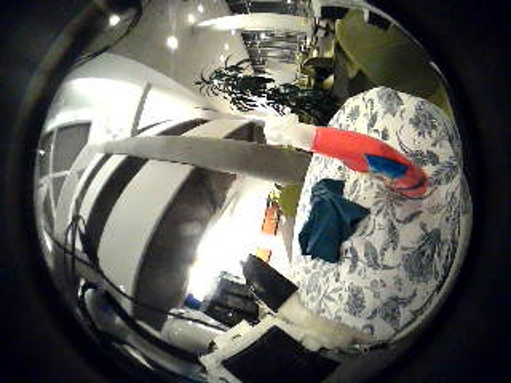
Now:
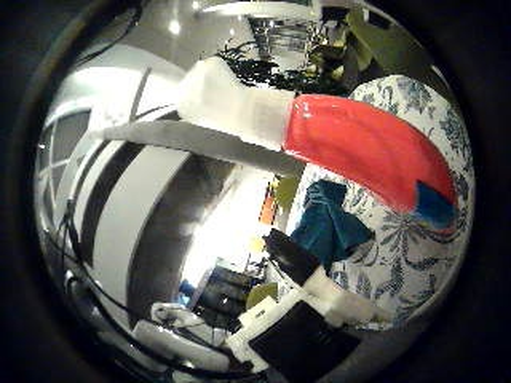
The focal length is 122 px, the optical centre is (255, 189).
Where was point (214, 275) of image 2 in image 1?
[220, 288]
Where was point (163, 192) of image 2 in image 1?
[168, 205]
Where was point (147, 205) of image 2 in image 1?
[153, 217]
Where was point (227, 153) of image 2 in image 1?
[230, 165]
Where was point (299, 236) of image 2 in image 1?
[309, 228]
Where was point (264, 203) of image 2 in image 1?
[265, 214]
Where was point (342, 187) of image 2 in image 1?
[341, 182]
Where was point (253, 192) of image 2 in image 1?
[253, 203]
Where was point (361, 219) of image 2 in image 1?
[358, 203]
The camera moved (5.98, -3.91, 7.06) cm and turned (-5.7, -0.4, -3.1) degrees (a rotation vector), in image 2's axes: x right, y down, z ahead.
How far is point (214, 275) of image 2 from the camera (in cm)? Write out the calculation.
Match in image 1: (220, 288)
Lens distortion: too large to triangulate
Estimated depth ~ 324.0 cm
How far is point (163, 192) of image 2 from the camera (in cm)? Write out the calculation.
Match in image 1: (168, 205)
Lens distortion: too large to triangulate
Estimated depth ~ 152.5 cm
